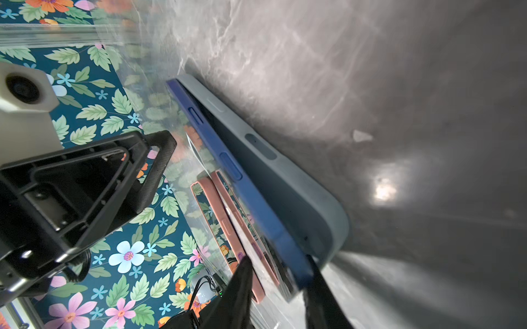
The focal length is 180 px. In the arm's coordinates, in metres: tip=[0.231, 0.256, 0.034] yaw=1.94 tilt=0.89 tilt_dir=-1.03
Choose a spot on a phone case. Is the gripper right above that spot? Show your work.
Phone case: at (209, 201)
Where the gripper would land: (302, 237)
Offset right in the picture ~ -0.114 m
Offset up in the picture ~ -0.053 m (measured parallel to the ground, though from here the point appears above the landing spot)
Picture right, in the arm's axes = (cos(yaw), sin(yaw)) = (cos(1.94), sin(1.94)) = (-0.361, 0.933)
Picture up, in the arm's axes = (-sin(yaw), cos(yaw)) = (-0.933, -0.361)
Move = offset right * picture right + offset up * picture up = -0.114 * (-0.361, 0.933) + (-0.053) * (-0.933, -0.361) = (0.091, -0.087) m
New position = tip + move = (0.231, 0.256) + (0.091, -0.087) = (0.322, 0.169) m
Distance to move = sqrt(0.091**2 + (-0.087)**2) = 0.126 m
Lined up (within 0.02 m)? 0.126 >= 0.02, so no
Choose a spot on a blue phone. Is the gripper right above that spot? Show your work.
Blue phone: at (207, 135)
Where the gripper would land: (302, 237)
Offset right in the picture ~ -0.049 m
Offset up in the picture ~ 0.051 m
Picture right, in the arm's axes = (cos(yaw), sin(yaw)) = (cos(1.94), sin(1.94)) = (-0.361, 0.933)
Picture up, in the arm's axes = (-sin(yaw), cos(yaw)) = (-0.933, -0.361)
Move = offset right * picture right + offset up * picture up = -0.049 * (-0.361, 0.933) + 0.051 * (-0.933, -0.361) = (-0.030, -0.064) m
New position = tip + move = (0.231, 0.256) + (-0.030, -0.064) = (0.201, 0.192) m
Distance to move = sqrt((-0.030)**2 + (-0.064)**2) = 0.071 m
Lined up (within 0.02 m)? 0.071 >= 0.02, so no
